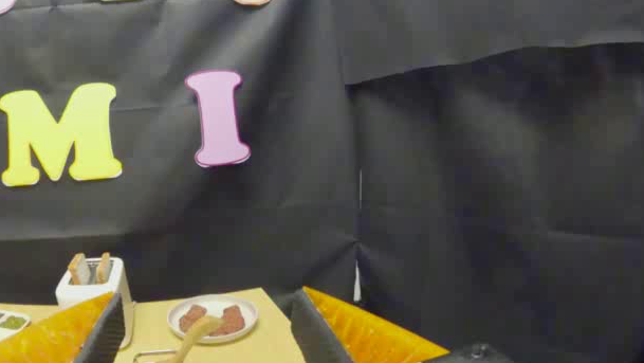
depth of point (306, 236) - 1091 millimetres
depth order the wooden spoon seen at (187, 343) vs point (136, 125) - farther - point (136, 125)
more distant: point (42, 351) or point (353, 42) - point (353, 42)
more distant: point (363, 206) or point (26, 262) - point (363, 206)
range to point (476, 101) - 738 millimetres
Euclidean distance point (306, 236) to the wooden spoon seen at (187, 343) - 717 millimetres
